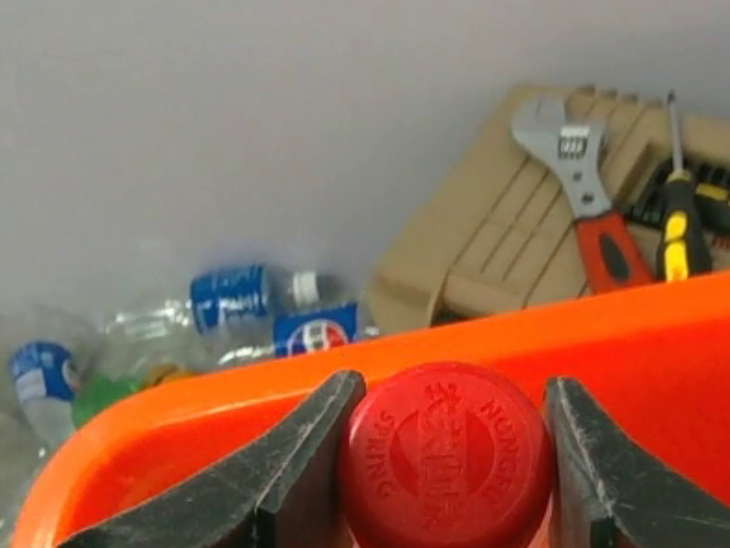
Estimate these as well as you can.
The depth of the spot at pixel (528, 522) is 11.0 centimetres.
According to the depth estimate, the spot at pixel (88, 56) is 65.3 centimetres from the camera.
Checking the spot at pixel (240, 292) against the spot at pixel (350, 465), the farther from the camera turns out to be the spot at pixel (240, 292).
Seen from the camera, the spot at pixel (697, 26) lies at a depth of 59.0 centimetres.
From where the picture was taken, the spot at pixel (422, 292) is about 51.4 centimetres away.
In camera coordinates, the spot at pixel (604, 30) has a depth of 59.8 centimetres.
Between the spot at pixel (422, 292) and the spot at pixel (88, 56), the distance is 33.1 centimetres.
